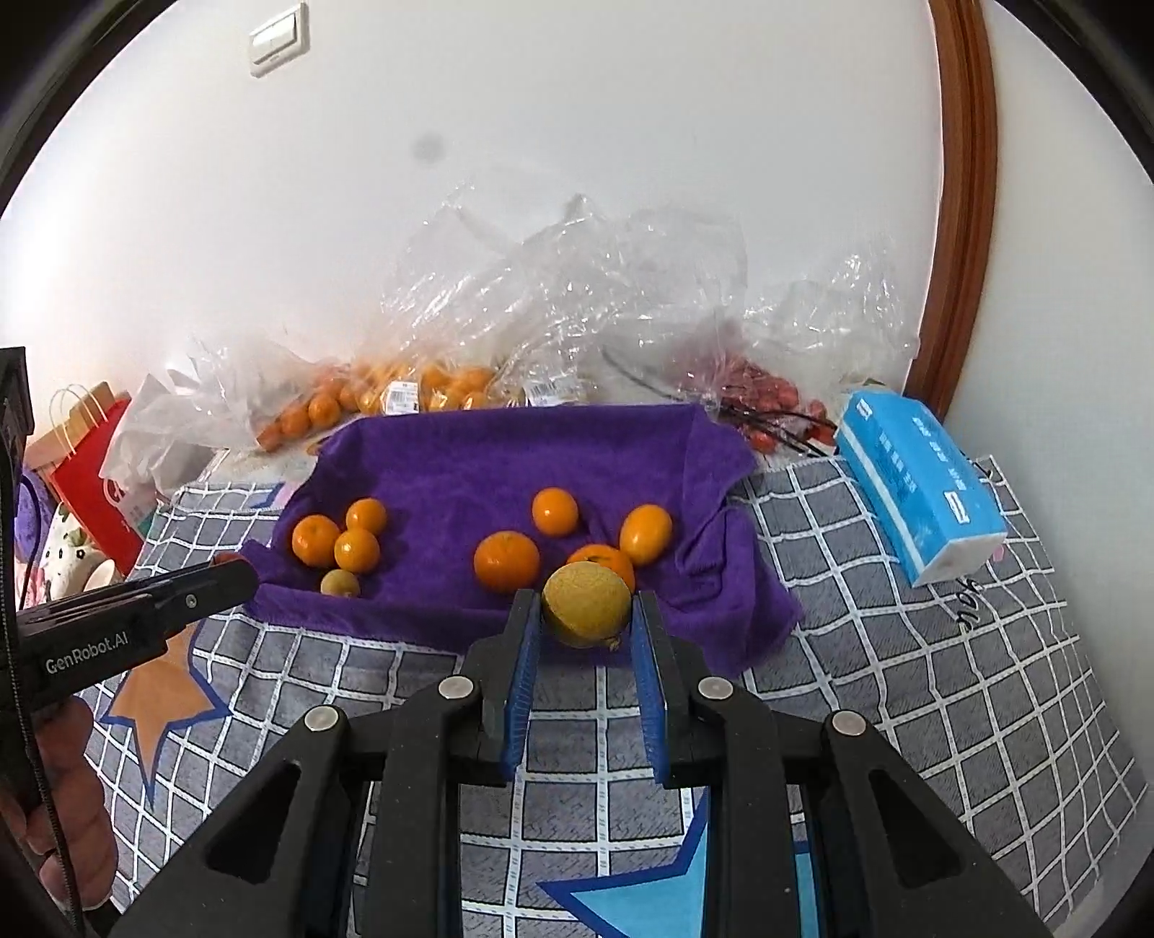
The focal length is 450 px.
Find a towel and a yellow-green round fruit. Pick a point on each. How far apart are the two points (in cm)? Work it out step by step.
Towel: pixel (454, 480), depth ≈ 36.4 cm
Yellow-green round fruit: pixel (586, 604), depth ≈ 11.3 cm
Difference in the image plane ≈ 11.7 cm
Depth difference = 36.4 − 11.3 = 25.1 cm
Straight-line distance = √(difference in the image plane² + depth difference²) = √(11.7² + 25.1²) = 27.7 cm
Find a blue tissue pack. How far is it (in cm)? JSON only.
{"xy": [939, 516], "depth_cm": 22.1}
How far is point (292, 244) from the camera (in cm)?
40.0
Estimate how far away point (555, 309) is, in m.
0.37
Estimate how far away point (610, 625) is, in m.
0.11
